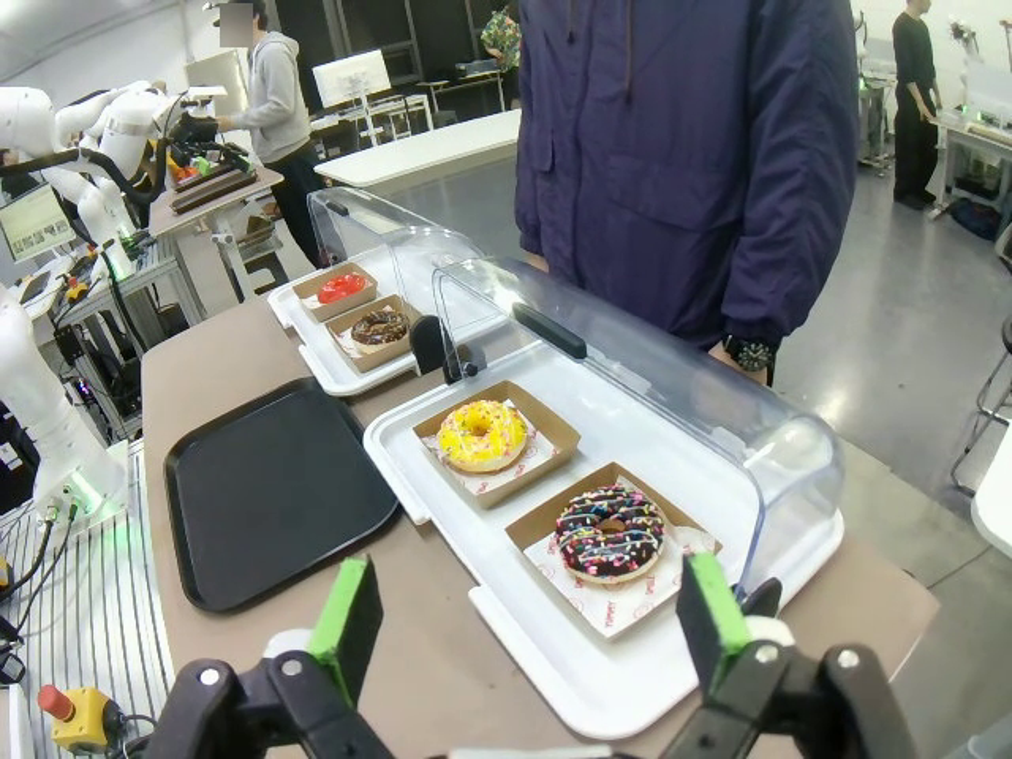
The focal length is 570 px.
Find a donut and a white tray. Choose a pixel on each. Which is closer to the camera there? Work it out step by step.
Donut: at (609, 530), depth: about 46.0 cm
White tray: at (609, 688), depth: about 38.3 cm
Comparison: 38.3 < 46.0
Closer to the camera: white tray
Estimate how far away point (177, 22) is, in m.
3.620
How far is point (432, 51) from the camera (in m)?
4.656
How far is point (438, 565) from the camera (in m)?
0.509
